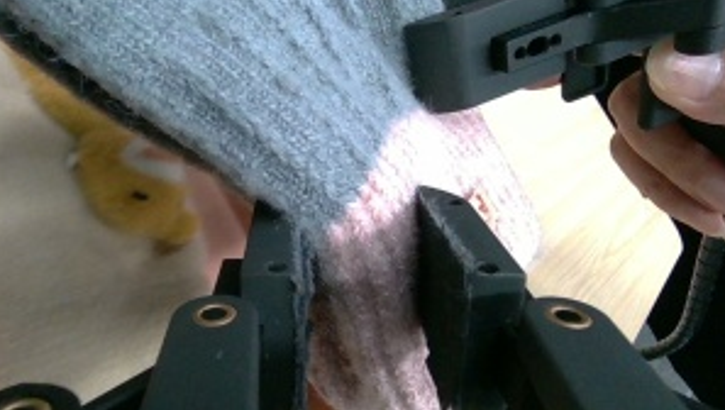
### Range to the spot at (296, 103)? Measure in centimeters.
9 centimeters.

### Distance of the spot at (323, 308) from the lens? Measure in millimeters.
94 millimeters.

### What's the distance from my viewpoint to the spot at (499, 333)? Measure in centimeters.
8 centimeters.

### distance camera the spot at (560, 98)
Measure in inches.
23 inches.

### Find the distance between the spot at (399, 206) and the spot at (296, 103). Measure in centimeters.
3 centimeters.

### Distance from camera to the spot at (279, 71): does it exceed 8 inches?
No.

